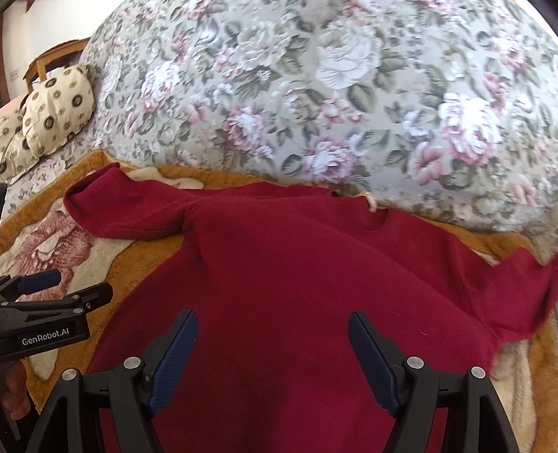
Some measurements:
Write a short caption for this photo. Dark red garment laid out beside flowered fabric
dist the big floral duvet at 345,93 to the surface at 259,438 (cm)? ~42.4 cm
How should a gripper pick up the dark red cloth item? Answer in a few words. Pinch a loose fold and lift gently
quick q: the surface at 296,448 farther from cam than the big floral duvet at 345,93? nope
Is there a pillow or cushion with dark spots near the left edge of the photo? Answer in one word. Yes
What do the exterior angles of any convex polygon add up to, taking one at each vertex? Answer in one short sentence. They add up to 360 degrees.
